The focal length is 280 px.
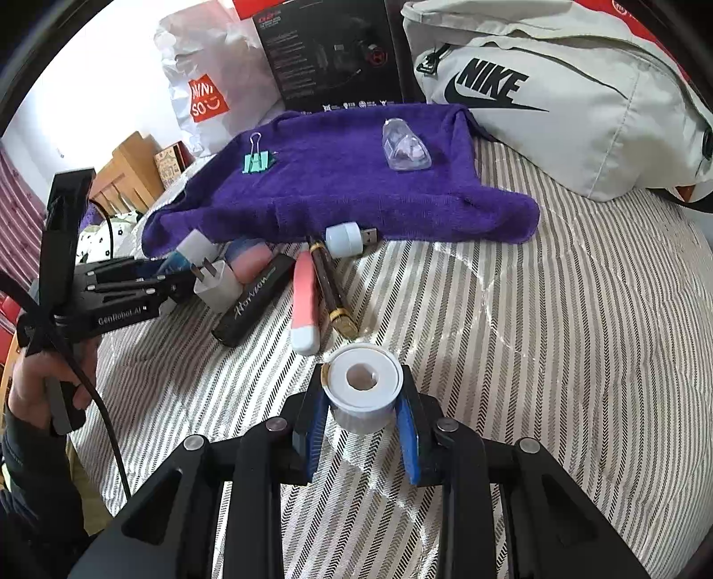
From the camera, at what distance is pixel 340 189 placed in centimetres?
23.8

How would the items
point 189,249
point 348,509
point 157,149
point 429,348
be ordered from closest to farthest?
point 348,509 → point 429,348 → point 189,249 → point 157,149

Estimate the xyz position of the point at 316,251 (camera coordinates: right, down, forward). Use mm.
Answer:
(-30, -33, 174)

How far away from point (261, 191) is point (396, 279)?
0.20m

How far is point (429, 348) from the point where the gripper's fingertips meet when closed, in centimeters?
4.1

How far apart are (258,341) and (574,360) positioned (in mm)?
197

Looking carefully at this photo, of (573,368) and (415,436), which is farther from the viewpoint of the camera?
(573,368)

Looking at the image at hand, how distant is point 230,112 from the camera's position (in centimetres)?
33.7

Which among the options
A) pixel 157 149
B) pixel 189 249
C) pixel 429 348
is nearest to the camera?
pixel 429 348

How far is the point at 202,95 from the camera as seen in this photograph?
0.961ft

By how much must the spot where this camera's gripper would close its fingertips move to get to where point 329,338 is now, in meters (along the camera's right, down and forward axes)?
(-0.021, -0.015, 0.033)

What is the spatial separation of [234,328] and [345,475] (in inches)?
4.56

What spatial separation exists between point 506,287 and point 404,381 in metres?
0.10

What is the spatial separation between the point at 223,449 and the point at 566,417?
0.510 feet

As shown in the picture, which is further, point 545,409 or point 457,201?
point 457,201

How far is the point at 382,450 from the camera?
12.0 centimetres

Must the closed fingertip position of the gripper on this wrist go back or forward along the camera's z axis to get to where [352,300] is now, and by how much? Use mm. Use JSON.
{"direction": "forward", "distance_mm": 45}

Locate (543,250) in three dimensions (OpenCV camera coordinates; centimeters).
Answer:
(13.0, -3.7, 16.3)

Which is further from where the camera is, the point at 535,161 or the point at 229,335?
the point at 535,161

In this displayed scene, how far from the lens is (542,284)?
0.15 meters

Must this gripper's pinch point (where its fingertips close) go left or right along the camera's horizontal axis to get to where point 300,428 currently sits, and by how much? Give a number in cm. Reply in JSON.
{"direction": "left", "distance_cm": 1.9}

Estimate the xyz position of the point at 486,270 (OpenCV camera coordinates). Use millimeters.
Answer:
(81, -21, 165)

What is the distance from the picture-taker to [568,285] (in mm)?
145

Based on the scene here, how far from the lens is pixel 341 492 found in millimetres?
112

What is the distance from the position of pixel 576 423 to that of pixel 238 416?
0.19 metres

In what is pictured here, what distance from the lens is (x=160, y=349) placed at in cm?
18.5

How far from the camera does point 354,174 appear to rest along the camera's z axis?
0.814 ft
